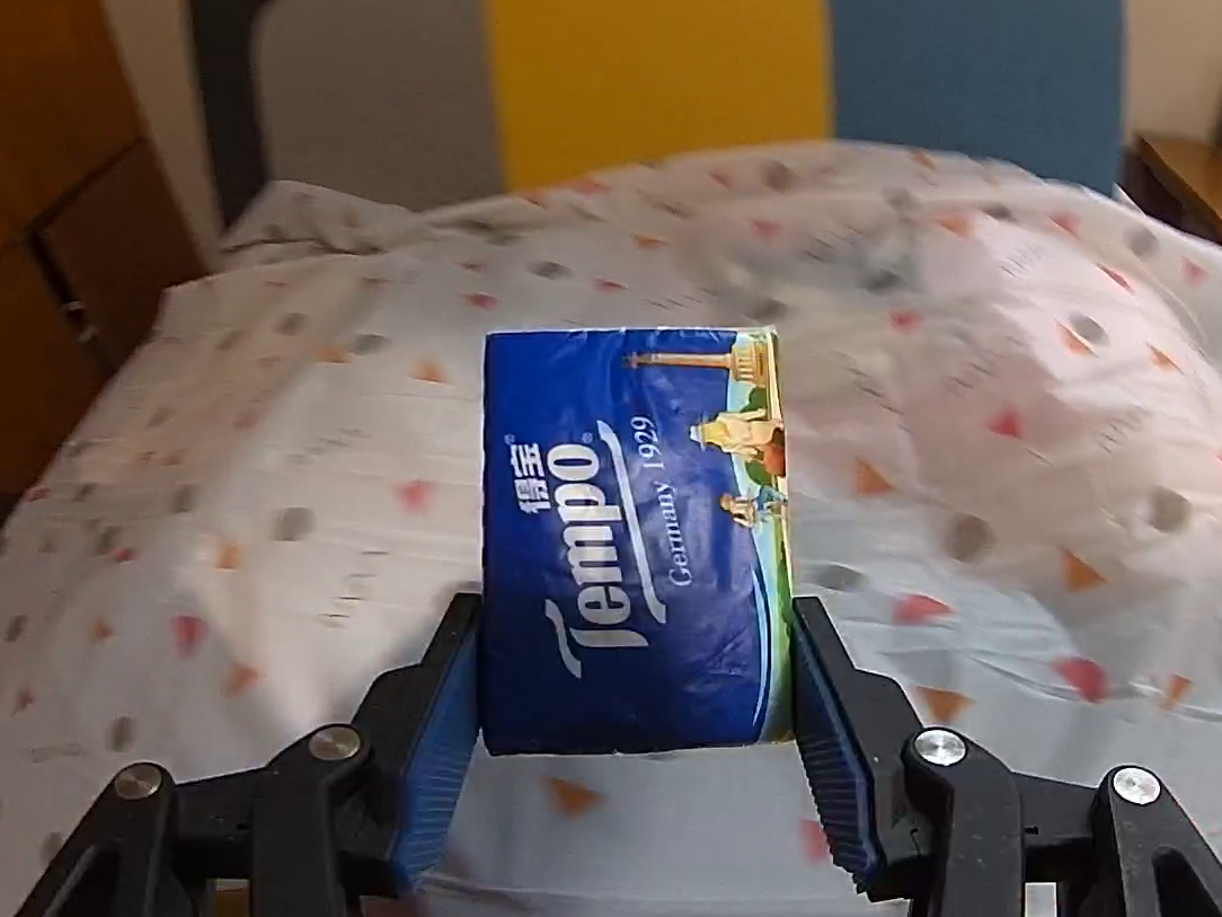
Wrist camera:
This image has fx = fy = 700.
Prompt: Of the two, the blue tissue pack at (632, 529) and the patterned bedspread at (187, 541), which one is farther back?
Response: patterned bedspread

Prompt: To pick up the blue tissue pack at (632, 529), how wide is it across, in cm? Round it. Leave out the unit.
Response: 5

